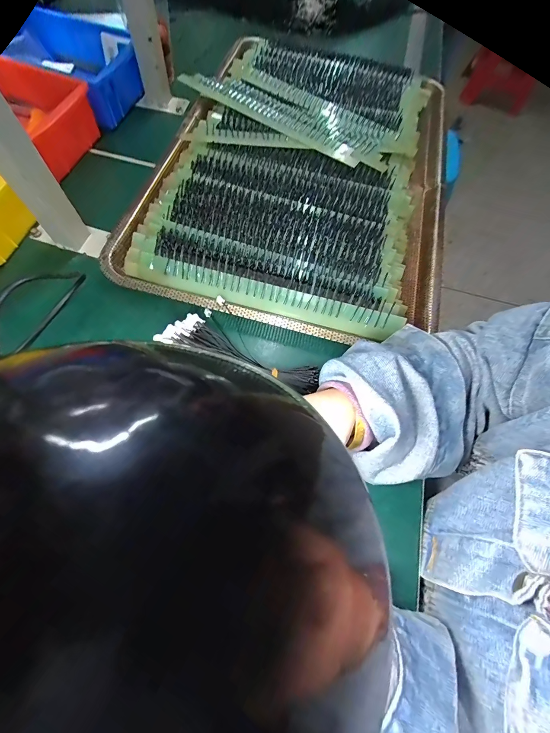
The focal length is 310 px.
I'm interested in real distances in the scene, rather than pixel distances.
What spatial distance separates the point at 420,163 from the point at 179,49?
0.467 metres

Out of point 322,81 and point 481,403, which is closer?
point 481,403

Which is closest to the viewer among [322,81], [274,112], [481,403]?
[481,403]

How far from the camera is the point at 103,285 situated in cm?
33.5

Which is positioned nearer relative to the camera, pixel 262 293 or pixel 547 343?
pixel 547 343

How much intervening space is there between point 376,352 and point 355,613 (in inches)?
6.85

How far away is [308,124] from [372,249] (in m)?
0.228

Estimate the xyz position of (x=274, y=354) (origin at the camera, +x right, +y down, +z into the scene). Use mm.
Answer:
(-1, -14, 345)

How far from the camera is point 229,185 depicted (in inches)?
15.01

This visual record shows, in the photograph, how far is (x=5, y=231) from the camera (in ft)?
1.133

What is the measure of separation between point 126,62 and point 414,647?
71.5 cm

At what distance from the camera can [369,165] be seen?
420 millimetres

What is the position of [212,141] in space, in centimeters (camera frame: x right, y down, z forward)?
(-8.5, -30.3, 41.3)

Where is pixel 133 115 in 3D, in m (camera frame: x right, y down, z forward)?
(-0.227, -0.403, 0.493)

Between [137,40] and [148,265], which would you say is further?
[137,40]

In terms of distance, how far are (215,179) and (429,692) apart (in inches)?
19.57

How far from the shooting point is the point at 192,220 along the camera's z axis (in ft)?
1.171

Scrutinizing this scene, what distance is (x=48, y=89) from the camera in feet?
1.339

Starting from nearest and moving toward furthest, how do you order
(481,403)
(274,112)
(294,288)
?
(481,403) → (294,288) → (274,112)

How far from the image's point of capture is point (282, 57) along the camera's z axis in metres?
0.514

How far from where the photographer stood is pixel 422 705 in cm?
16.5

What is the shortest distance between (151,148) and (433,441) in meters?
0.578

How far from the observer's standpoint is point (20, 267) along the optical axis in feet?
1.172
